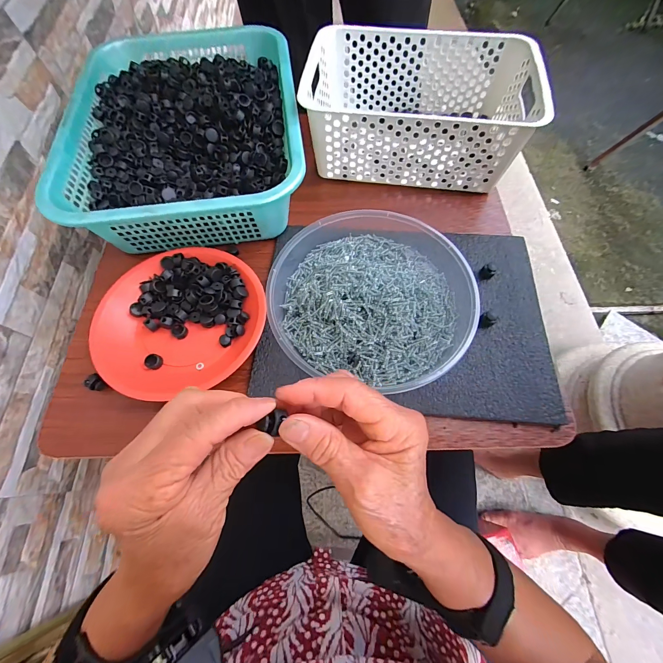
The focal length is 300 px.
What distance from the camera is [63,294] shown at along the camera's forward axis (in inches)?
18.99

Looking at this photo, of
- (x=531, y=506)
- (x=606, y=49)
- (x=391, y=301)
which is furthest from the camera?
(x=606, y=49)

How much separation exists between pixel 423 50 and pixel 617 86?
1856 mm

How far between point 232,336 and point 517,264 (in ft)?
1.224

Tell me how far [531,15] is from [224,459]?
2.663 metres

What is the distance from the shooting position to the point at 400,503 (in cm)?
16.6

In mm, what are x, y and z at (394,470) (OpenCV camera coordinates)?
(35, 77, 168)

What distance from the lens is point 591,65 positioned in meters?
1.593

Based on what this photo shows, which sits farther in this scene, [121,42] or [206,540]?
[121,42]

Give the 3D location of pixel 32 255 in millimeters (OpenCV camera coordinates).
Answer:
(-425, -108, 432)

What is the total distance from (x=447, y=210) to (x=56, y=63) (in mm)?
664

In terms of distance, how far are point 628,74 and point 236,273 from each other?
91.24 inches

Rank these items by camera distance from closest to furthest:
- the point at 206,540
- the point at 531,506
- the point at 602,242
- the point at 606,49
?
the point at 206,540 < the point at 531,506 < the point at 602,242 < the point at 606,49

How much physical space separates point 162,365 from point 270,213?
223 millimetres

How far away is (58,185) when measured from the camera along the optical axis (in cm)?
34.9

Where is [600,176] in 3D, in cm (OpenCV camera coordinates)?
(110.0, -63.3, 124.4)

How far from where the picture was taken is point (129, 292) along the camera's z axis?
37.4 cm

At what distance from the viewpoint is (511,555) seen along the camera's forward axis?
1.974 feet

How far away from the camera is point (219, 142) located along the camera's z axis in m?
0.423

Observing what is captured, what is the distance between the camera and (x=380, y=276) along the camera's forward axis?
34.4cm

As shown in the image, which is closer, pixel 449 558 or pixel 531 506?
pixel 449 558

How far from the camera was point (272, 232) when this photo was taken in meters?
0.412

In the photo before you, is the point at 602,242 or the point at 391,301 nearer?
the point at 391,301
